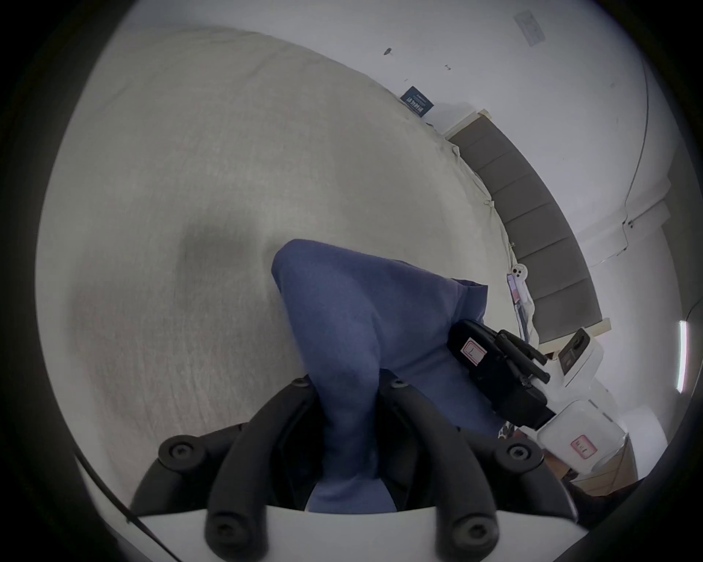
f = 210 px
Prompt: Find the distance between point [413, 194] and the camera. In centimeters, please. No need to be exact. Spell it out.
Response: twenty-nine centimetres

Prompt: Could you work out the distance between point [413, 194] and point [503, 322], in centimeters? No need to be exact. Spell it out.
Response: thirty-seven centimetres

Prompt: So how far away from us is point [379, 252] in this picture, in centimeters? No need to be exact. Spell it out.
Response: nineteen centimetres

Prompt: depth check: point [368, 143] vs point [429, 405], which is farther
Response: point [368, 143]

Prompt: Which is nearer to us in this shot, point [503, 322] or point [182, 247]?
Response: point [182, 247]

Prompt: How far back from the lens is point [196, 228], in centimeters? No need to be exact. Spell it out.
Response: ten centimetres

